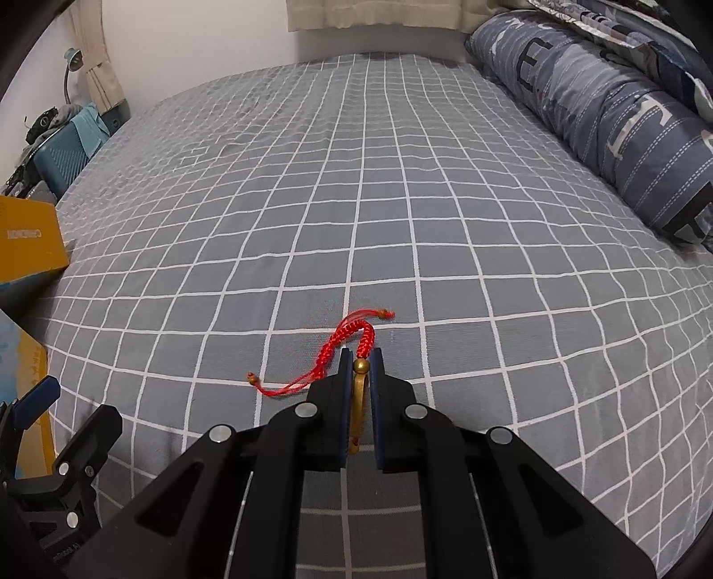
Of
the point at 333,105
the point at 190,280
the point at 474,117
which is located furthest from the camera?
the point at 333,105

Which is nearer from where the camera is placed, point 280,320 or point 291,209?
point 280,320

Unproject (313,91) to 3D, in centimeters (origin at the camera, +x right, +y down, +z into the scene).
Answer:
(-12.9, -50.5, 55.7)

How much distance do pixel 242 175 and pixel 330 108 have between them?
0.966ft

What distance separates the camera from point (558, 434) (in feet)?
0.396

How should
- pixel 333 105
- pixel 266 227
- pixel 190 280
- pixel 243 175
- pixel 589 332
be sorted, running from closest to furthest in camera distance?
pixel 589 332, pixel 190 280, pixel 266 227, pixel 243 175, pixel 333 105

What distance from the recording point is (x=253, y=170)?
33.2 cm

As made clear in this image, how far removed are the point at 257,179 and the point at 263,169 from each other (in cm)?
3.1

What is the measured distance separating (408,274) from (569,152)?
507 millimetres

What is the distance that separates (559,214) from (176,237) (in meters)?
0.431

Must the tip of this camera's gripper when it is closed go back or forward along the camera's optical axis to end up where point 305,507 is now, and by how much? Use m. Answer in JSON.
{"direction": "back", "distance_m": 0.021}

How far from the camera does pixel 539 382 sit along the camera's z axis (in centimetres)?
14.2

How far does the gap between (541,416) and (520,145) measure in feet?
1.461

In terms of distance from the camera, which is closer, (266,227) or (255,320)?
(255,320)

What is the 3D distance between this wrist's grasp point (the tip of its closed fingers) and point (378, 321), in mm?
50

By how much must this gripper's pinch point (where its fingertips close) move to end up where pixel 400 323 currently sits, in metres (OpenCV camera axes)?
(0.022, -0.015, 0.045)

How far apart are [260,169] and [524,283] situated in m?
0.343

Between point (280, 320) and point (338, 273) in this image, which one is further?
point (338, 273)

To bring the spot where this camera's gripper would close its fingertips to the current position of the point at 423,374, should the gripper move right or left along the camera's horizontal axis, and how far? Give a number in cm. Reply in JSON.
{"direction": "right", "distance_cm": 3.4}

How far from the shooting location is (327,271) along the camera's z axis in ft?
0.672

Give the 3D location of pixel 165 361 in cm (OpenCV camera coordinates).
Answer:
(-14.6, 5.3, 15.8)

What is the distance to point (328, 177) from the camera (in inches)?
11.90

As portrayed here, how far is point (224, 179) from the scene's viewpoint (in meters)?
0.323

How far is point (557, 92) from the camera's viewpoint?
333 mm

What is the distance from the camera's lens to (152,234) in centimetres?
25.9

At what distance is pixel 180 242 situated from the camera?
0.795 ft

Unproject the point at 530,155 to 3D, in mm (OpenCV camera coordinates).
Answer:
(275, -224, 354)
